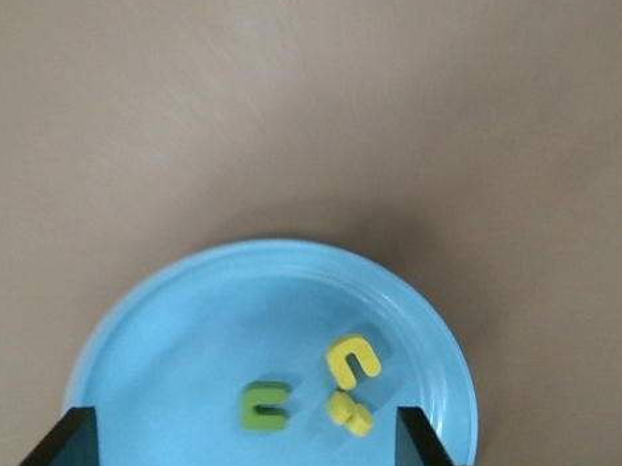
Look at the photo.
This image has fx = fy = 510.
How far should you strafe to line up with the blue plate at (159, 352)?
5.1 centimetres left

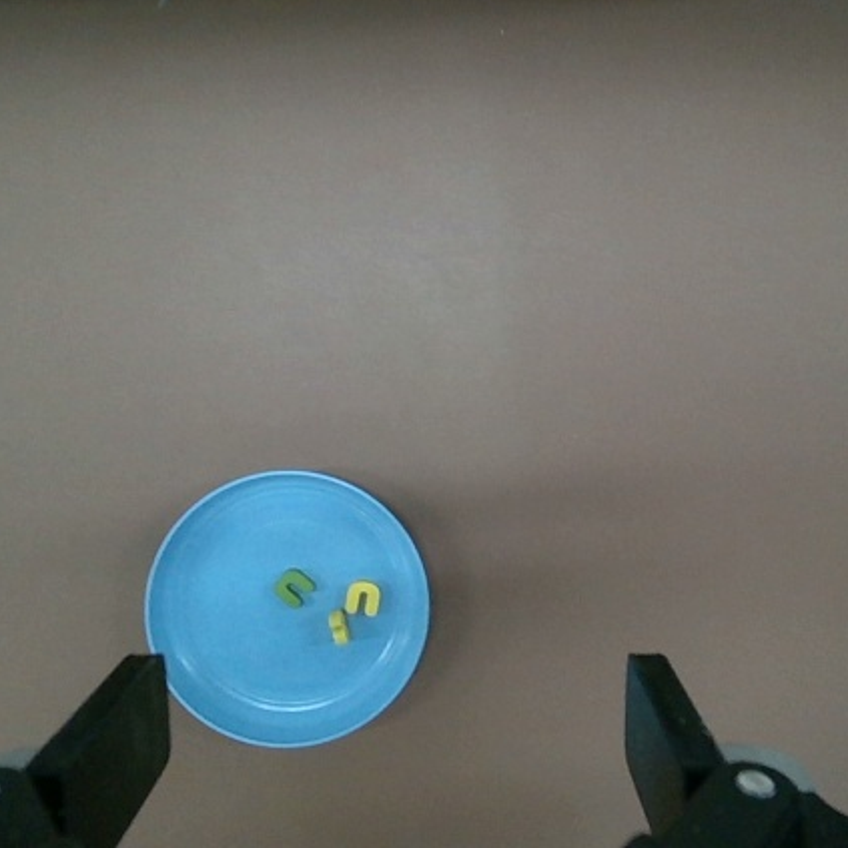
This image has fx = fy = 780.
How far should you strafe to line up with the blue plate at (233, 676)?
14.6 centimetres left

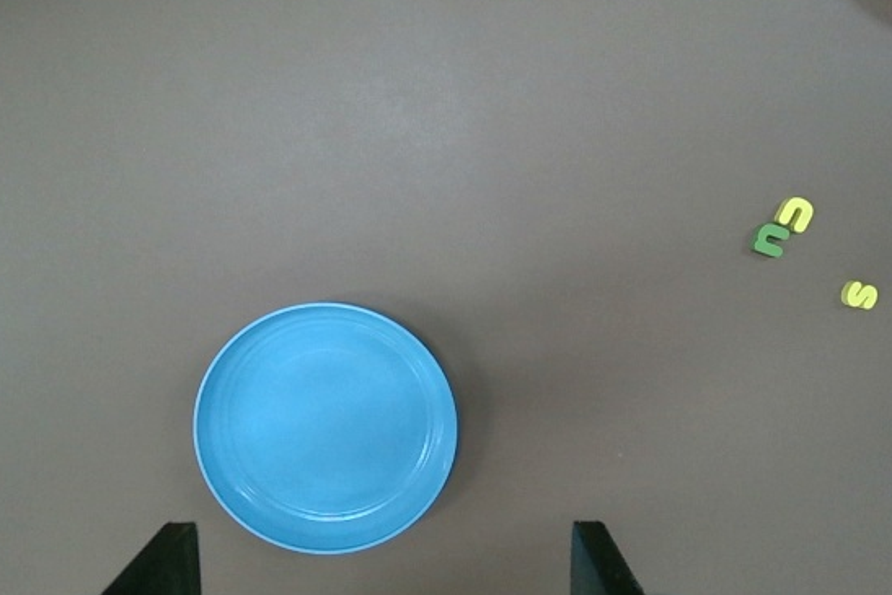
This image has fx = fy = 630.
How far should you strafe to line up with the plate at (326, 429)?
6.9 centimetres left

